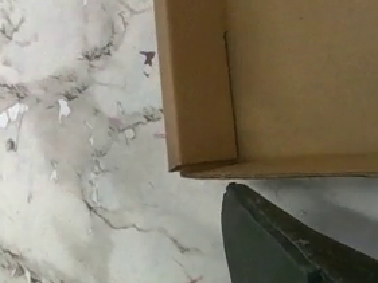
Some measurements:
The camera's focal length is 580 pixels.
Is distance camera to the spot at (x=84, y=134) smaller than 9.9 cm? Answer: No
How far are the spot at (x=84, y=134) and the spot at (x=267, y=269) from each other? I need it in centimetres. Reply in plain English. Answer: Around 12.7 cm.
By what amount is the spot at (x=113, y=101) deeper than the spot at (x=296, y=109)? I need it in centimetres. Reply in plain English. Answer: The spot at (x=113, y=101) is 4.2 cm farther back.
Work out how far the spot at (x=322, y=194) is from the spot at (x=296, y=109). I need it in centimetres. Reply in plain English. Answer: 2.5 cm
What's the camera depth reading for the spot at (x=50, y=227)? I need it in centimetres. Reply in plain English. Answer: 23.8 cm from the camera.
Where along the depth axis is the spot at (x=267, y=269), counting from the camera? I need it in centimetres. Reply in plain English. Answer: It's about 11.3 cm away.
